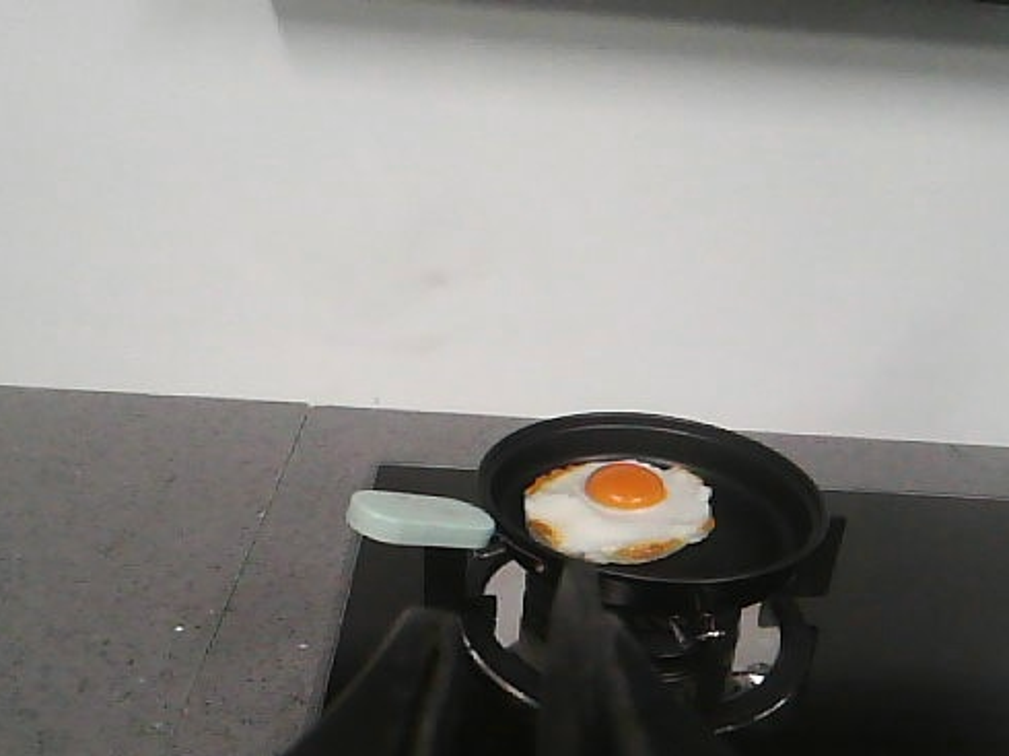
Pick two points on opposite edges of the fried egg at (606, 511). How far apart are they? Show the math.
Physical size ≈ 9.1 cm
Edge pixels: (526, 511), (709, 511)
Size in pixels = 709 - 526 = 183 px
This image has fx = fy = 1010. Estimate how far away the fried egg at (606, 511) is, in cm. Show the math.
Depth = focal length · physical size / size in pixels = 1010 · 9.1 / 183 = 50.2 cm
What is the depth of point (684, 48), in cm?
66.3
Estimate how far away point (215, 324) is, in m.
0.740
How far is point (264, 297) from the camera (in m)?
0.732
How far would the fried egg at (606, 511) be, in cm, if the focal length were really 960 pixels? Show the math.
Depth = focal length · physical size / size in pixels = 960 · 9.1 / 183 = 47.7 cm
